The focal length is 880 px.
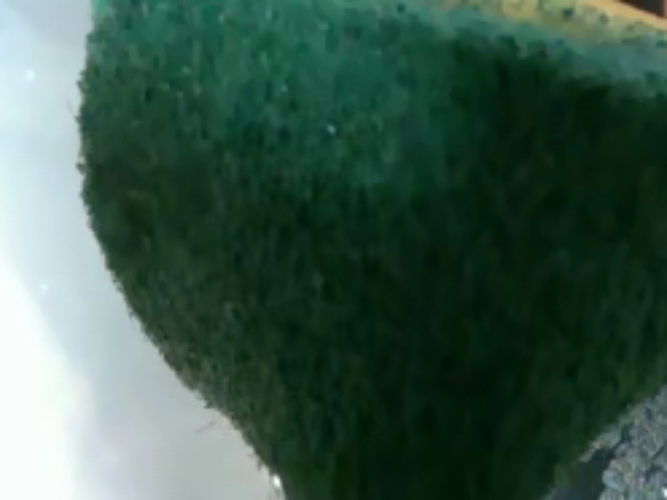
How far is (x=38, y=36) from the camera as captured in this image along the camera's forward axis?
0.250 metres

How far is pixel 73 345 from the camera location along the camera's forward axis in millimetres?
267

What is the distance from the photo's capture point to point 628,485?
25.1cm

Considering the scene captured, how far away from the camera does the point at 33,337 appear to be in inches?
10.56

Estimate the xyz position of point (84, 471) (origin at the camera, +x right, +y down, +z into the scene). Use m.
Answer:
(-0.076, 0.068, 0.275)

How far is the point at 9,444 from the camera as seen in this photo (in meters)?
0.276

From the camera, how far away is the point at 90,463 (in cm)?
27.4

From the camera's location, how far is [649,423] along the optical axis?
246 millimetres

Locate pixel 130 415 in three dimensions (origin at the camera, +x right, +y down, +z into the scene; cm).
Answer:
(-6.1, 5.0, 26.9)

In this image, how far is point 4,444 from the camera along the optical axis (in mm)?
277

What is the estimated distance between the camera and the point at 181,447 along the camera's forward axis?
0.882ft
